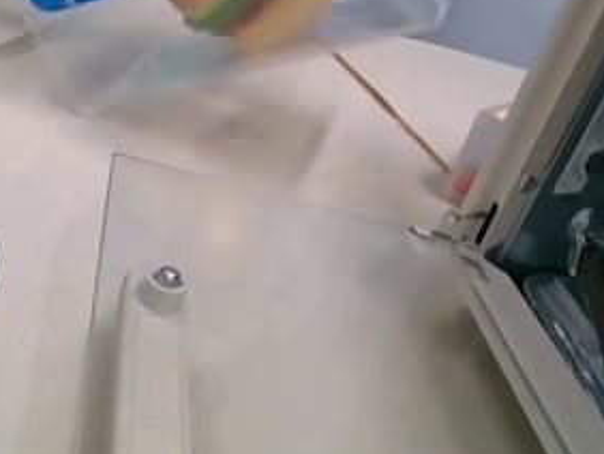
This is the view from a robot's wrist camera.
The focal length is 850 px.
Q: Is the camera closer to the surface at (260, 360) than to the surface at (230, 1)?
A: Yes.
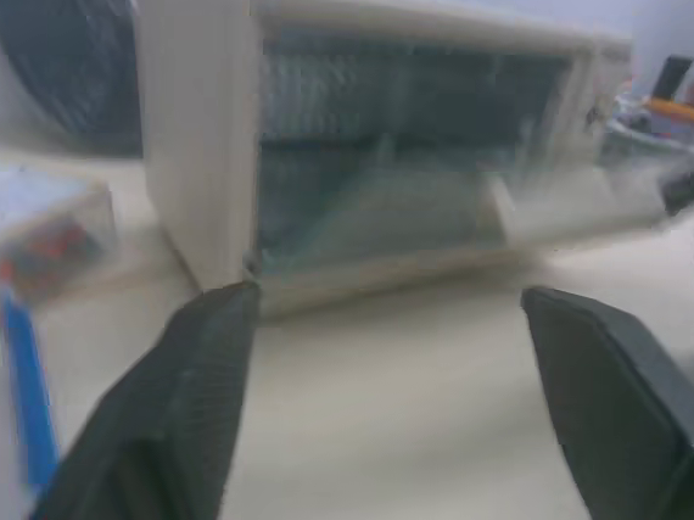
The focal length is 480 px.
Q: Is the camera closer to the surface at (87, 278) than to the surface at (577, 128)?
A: Yes.
